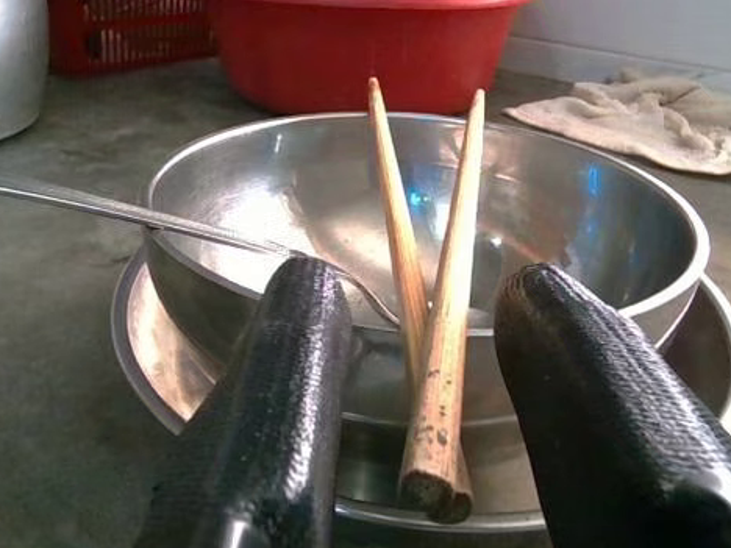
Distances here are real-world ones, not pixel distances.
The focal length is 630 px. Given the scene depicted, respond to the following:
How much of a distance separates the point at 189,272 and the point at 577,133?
37.4cm

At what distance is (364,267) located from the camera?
0.226m

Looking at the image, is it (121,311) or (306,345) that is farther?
(121,311)

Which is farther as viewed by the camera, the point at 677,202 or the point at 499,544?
the point at 677,202

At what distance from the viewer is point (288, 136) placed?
216 mm

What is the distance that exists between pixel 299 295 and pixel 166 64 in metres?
0.557

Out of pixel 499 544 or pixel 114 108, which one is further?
pixel 114 108

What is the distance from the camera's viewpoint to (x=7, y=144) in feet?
1.237

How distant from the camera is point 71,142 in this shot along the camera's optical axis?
38.6 cm

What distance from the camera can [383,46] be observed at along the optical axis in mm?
396

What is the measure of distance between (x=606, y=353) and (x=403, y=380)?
6.1cm

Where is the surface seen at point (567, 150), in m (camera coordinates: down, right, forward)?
(-0.041, 0.067, 0.207)

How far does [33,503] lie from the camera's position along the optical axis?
16.2 cm

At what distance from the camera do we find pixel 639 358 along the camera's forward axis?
0.072 meters

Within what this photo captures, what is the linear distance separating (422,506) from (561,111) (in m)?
0.458

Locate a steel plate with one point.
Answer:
(152,330)

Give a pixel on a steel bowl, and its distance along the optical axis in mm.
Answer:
[599,228], 197 mm

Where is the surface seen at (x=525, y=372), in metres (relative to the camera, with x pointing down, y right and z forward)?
(0.014, 0.023, 0.091)

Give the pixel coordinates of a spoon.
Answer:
(50,192)

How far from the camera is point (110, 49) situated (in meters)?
0.534
